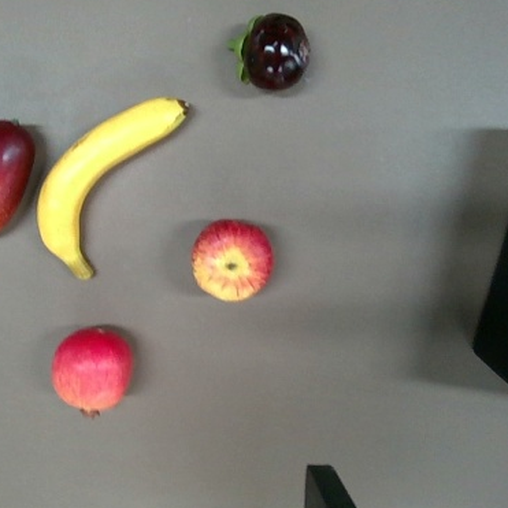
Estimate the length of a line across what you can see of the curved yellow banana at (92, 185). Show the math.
True size ≈ 16.4 cm
Edges: (52, 254), (143, 101)
Apparent size = sqrt((143 - 52)^2 + (254 - 101)^2) = 178 px
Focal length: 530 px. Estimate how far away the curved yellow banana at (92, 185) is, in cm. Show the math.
Depth = focal length * true size / apparent size = 530 * 16.4 / 178 = 48.8 cm
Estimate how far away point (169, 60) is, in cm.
48.7
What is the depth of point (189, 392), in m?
0.557
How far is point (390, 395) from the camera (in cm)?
54.7
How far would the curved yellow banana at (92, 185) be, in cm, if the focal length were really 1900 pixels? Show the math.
Depth = focal length * true size / apparent size = 1900 * 16.4 / 178 = 175.1 cm
